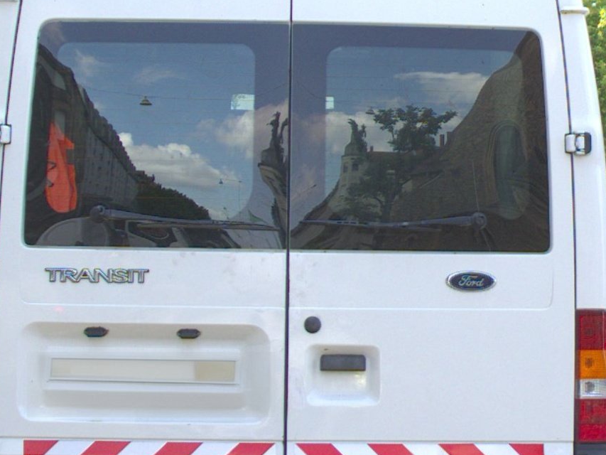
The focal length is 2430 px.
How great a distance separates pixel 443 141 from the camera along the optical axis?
9.37 m

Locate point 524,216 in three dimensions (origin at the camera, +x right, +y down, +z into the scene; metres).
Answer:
(0.70, -0.03, 7.65)

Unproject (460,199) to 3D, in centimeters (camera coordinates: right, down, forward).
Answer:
(61, -11, 937)

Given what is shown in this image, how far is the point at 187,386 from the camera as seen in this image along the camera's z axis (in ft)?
22.3

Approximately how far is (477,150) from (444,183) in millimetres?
201

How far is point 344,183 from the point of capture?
30.7 ft

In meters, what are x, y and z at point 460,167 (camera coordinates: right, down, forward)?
(0.61, -0.23, 9.39)

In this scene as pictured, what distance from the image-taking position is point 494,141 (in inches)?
366

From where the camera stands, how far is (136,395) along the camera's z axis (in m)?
6.79

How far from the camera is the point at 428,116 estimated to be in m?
9.34

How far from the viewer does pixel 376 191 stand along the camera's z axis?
9333 millimetres

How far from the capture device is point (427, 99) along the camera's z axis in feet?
30.6

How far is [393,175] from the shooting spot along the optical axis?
932cm

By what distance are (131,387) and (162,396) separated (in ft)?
0.33

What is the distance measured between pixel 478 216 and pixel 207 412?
2712 millimetres
